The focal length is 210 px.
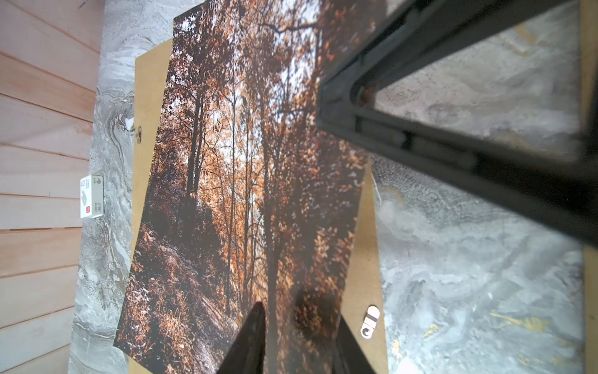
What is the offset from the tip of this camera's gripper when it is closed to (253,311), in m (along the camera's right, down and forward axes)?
(-0.016, -0.005, -0.008)

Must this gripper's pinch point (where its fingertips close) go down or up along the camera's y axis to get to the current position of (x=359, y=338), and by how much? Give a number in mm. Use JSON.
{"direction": "down", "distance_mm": 54}

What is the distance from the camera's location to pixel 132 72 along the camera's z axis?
12.14 inches

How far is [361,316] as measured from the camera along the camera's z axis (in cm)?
16.1

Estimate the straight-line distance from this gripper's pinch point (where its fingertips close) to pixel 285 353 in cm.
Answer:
1.4

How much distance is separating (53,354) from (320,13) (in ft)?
2.013

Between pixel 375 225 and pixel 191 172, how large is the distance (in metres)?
0.150

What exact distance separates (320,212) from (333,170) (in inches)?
0.61

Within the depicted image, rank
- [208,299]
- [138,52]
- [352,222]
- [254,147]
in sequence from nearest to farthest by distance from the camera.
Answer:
[352,222] < [254,147] < [208,299] < [138,52]

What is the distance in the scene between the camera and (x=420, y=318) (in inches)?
5.77

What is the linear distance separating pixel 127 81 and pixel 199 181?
10.85 inches

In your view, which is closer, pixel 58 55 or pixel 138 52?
pixel 138 52

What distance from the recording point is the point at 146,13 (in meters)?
0.304

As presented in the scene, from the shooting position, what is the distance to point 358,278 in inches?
6.44

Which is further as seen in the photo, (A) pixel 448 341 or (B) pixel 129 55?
(B) pixel 129 55

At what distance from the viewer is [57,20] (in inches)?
13.75

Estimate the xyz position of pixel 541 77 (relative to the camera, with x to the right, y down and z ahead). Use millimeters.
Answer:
(154, -66, 130)

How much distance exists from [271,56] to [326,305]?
0.379 feet

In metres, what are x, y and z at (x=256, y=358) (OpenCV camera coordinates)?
(-0.013, 0.054, 0.072)

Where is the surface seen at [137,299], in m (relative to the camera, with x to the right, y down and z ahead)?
(-0.151, 0.098, 0.204)

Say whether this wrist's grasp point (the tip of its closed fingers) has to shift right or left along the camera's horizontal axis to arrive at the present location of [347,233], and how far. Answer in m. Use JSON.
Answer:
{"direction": "right", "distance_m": 0.019}

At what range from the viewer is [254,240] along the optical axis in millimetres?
114

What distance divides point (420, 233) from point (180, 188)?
0.189 metres

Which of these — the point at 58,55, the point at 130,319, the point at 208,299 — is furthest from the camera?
the point at 58,55

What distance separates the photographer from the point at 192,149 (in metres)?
0.170

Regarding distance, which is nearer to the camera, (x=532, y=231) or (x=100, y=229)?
(x=532, y=231)

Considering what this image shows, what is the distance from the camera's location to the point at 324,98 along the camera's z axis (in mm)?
73
